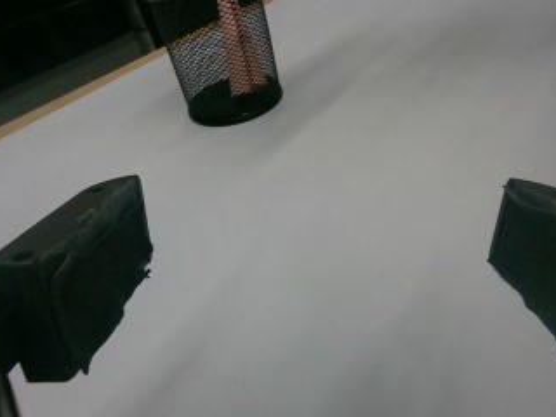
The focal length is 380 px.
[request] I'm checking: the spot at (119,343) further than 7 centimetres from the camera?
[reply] yes
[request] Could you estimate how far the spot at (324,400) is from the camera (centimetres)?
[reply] Looks like 13.3 centimetres.
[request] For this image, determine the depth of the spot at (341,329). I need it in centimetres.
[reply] 15.3 centimetres or so.
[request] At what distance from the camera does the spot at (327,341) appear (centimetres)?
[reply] Somewhere near 15.0 centimetres.
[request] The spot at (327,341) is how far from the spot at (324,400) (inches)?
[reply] I get 0.9 inches.
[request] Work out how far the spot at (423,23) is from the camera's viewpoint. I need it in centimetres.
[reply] Its depth is about 40.5 centimetres.
